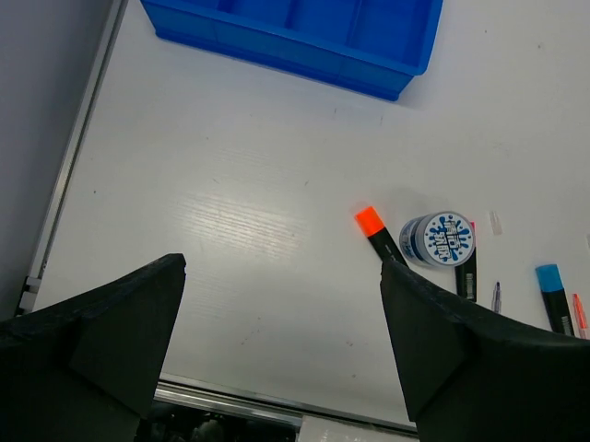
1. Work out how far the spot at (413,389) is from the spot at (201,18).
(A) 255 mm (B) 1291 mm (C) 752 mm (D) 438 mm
(D) 438 mm
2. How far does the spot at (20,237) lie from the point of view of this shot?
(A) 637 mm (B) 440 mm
(B) 440 mm
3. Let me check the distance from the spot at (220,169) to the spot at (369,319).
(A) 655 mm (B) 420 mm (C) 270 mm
(C) 270 mm
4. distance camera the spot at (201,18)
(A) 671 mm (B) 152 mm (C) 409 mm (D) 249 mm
(C) 409 mm
